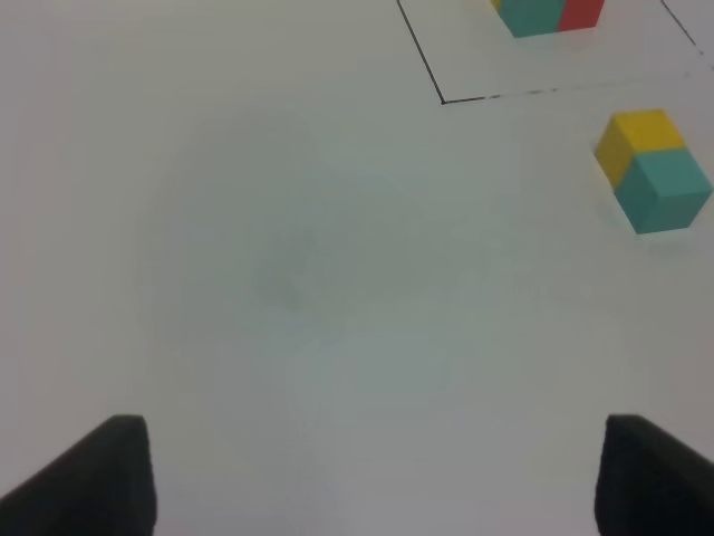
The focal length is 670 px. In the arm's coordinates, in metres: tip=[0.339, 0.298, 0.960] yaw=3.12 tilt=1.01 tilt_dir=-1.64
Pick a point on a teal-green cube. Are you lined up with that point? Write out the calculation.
Teal-green cube: at (663, 192)
Spot straight below the gripper: below the picture
Error right in the picture ≈ 0.207 m
Error up in the picture ≈ 0.243 m
Picture right, in the arm's axes = (cos(yaw), sin(yaw)) = (cos(3.12), sin(3.12)) = (-1.000, 0.022)
Picture up, in the arm's axes = (-sin(yaw), cos(yaw)) = (-0.022, -1.000)
Move = error right * picture right + error up * picture up = 0.207 * (-1.000, 0.022) + 0.243 * (-0.022, -1.000) = (-0.212, -0.238) m
New position = tip + move = (0.339, 0.298) + (-0.212, -0.238) = (0.127, 0.060) m
Distance to move = sqrt((-0.212)^2 + (-0.238)^2) = 0.319 m
Lined up (within 0.02 m)? 0.319 >= 0.02, so no
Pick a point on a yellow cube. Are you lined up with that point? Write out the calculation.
Yellow cube: at (643, 131)
Spot straight below the gripper: below the picture
Error right in the picture ≈ 0.209 m
Error up in the picture ≈ 0.300 m
Picture right, in the arm's axes = (cos(yaw), sin(yaw)) = (cos(3.12), sin(3.12)) = (-1.000, 0.022)
Picture up, in the arm's axes = (-sin(yaw), cos(yaw)) = (-0.022, -1.000)
Move = error right * picture right + error up * picture up = 0.209 * (-1.000, 0.022) + 0.300 * (-0.022, -1.000) = (-0.216, -0.295) m
New position = tip + move = (0.339, 0.298) + (-0.216, -0.295) = (0.123, 0.003) m
Distance to move = sqrt((-0.216)^2 + (-0.295)^2) = 0.366 m
Lined up (within 0.02 m)? 0.366 >= 0.02, so no
